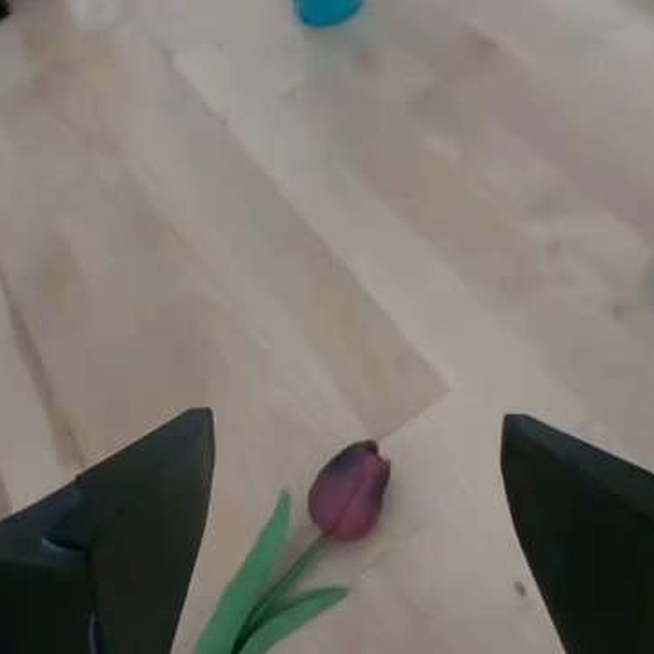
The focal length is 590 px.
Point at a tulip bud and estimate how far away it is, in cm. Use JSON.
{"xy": [346, 496], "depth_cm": 26.6}
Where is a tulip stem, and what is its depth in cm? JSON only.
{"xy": [306, 562], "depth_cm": 28.3}
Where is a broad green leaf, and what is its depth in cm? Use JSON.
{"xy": [244, 589], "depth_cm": 26.6}
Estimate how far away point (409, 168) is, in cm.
37.9
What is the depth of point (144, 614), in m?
0.071
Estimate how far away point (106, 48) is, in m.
0.490
